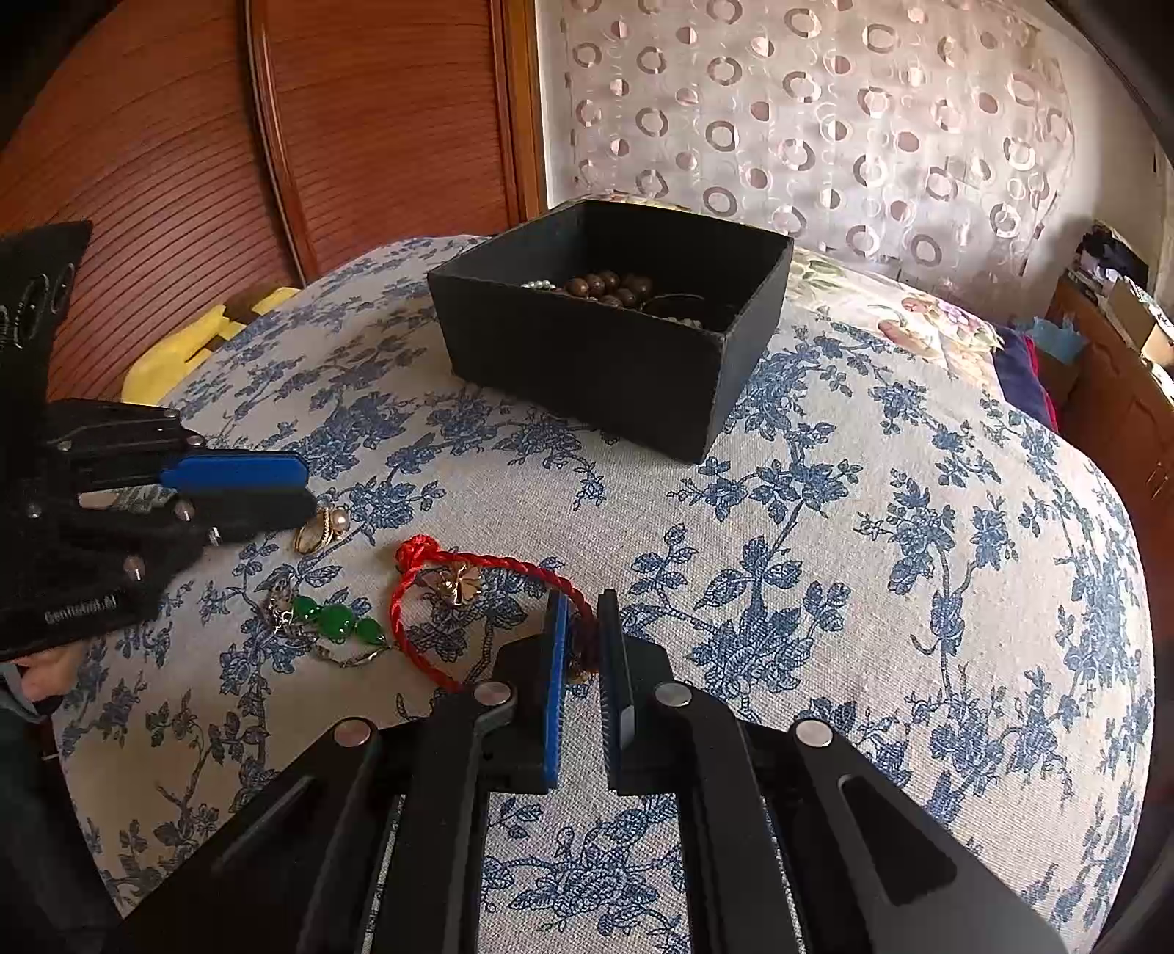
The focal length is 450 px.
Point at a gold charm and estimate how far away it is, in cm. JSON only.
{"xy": [458, 584], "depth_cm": 13.7}
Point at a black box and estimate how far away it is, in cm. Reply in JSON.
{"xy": [658, 382], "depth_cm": 14.5}
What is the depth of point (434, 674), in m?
0.12
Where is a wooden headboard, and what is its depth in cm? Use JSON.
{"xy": [320, 166], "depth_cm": 61.0}
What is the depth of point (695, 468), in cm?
16.5
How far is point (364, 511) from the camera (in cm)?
15.9
